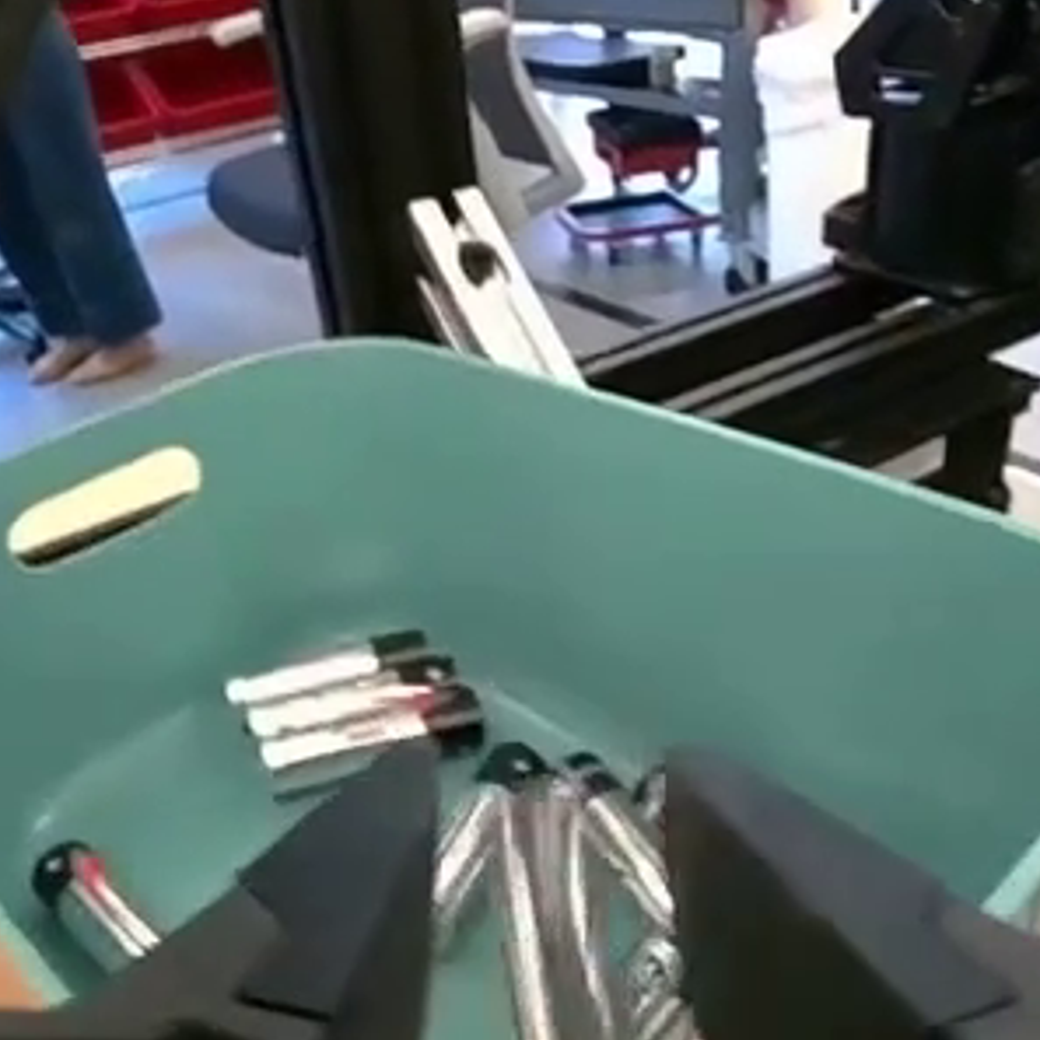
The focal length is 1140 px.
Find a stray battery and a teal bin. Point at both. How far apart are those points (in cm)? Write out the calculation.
Stray battery: at (407, 684), depth ≈ 26.2 cm
Teal bin: at (688, 590), depth ≈ 22.7 cm
Difference in the image plane ≈ 6.1 cm
Depth difference = 26.2 − 22.7 = 3.5 cm
Total distance = √(difference in the image plane² + depth difference²) = √(6.1² + 3.5²) = 7.0 cm
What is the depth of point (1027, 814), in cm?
17.4
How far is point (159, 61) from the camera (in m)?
3.07
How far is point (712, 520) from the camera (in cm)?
21.7
